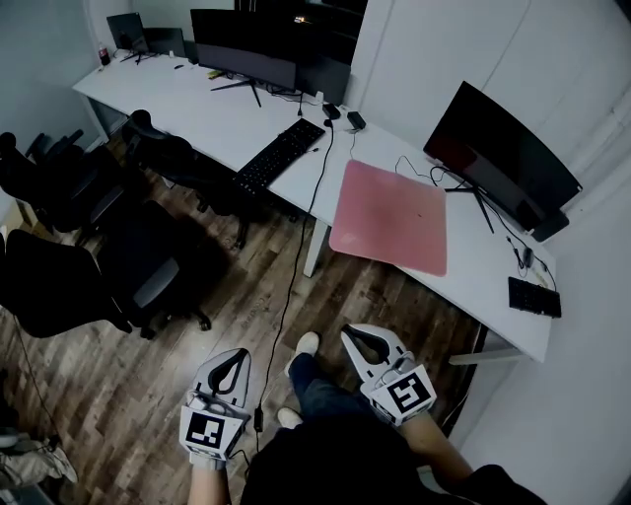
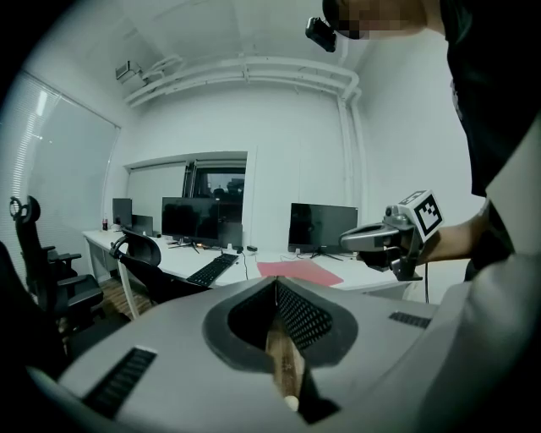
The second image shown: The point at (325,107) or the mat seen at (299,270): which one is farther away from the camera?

It's the point at (325,107).

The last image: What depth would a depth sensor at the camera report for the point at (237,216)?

Its depth is about 1523 mm.

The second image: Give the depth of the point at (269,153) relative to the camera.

I'd estimate 1289 mm.

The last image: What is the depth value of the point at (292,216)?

The point at (292,216) sits about 1070 mm away.

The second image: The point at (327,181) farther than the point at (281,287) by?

Around 1187 mm, I think.

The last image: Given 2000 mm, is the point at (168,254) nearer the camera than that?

Yes

